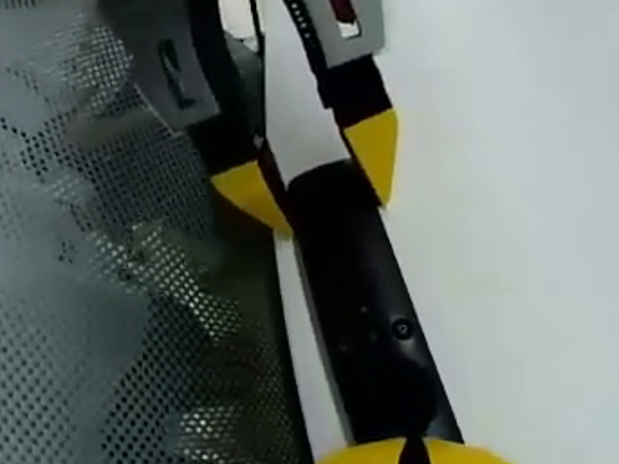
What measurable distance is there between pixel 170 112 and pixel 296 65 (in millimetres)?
142

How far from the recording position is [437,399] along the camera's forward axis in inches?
4.83

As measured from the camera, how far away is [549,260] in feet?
0.455

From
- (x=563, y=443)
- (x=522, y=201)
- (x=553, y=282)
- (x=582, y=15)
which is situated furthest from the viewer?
(x=582, y=15)

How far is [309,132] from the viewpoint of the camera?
0.214m

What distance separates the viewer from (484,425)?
0.121 meters

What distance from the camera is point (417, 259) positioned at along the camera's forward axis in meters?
0.160

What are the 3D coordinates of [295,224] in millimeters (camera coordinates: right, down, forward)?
(-7, -3, 171)

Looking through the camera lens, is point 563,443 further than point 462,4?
No

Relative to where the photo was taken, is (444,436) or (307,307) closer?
(444,436)

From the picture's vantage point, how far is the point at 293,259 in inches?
7.08

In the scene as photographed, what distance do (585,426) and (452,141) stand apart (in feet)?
0.492

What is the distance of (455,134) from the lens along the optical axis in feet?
0.599

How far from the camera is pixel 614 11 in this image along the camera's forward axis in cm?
19.3

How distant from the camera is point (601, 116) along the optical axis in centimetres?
15.9

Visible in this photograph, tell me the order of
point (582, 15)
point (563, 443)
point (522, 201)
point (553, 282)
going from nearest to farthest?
point (563, 443)
point (553, 282)
point (522, 201)
point (582, 15)

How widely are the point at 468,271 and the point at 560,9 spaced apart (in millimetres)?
230

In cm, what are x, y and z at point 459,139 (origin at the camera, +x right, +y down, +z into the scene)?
(7.4, -4.9, 18.1)

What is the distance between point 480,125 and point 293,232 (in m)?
0.111

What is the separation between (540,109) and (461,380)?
0.151 metres

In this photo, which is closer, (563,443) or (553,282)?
(563,443)

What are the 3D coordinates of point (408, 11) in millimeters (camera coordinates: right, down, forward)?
(63, -168, 247)

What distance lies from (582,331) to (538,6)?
0.245m
